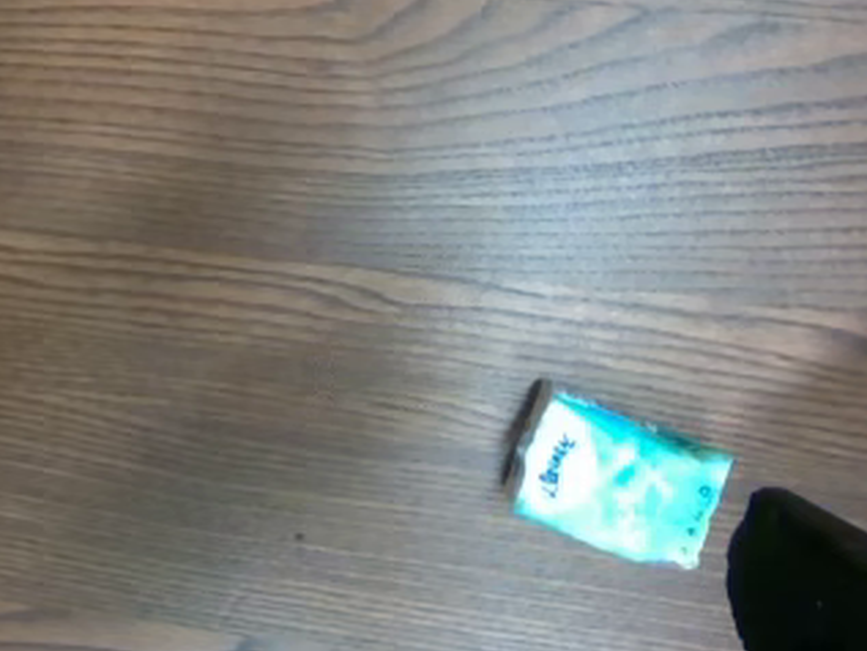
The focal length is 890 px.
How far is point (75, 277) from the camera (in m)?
0.391
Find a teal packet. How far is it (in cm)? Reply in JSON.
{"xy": [619, 482], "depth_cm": 34.3}
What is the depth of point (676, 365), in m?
0.370
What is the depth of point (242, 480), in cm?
38.3
